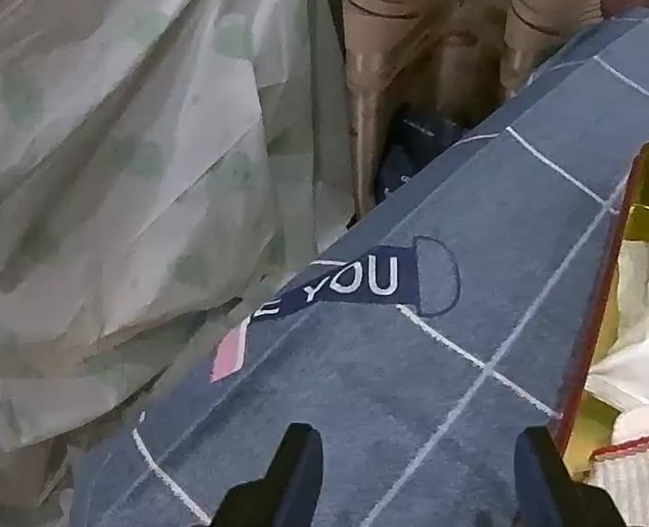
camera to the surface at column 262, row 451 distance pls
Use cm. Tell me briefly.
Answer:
20.9 cm from the camera.
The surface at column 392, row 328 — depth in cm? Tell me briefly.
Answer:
That's 23.7 cm.
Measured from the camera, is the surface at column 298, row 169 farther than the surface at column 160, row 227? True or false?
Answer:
true
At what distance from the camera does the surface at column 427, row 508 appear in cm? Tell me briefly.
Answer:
That's 18.8 cm.
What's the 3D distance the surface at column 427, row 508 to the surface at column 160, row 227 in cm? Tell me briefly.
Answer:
I'd say 50.3 cm.
